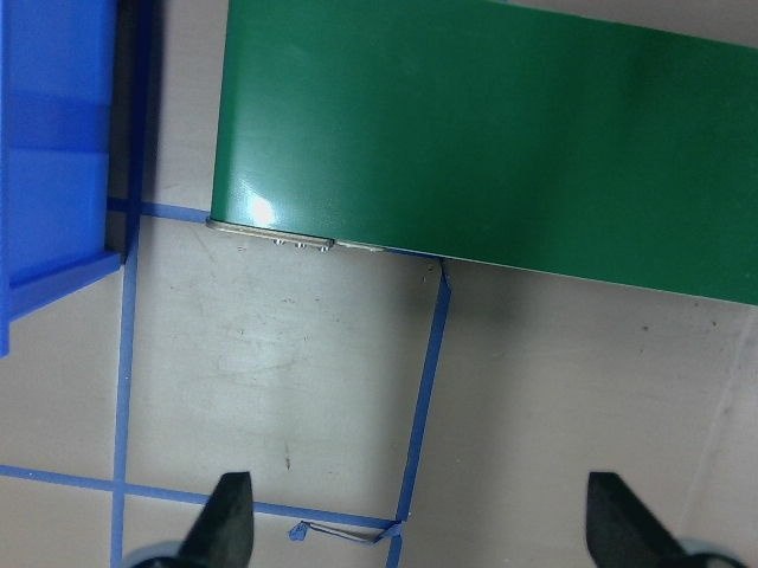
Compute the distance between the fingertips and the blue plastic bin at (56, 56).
The blue plastic bin at (56, 56) is 31.3 centimetres away.

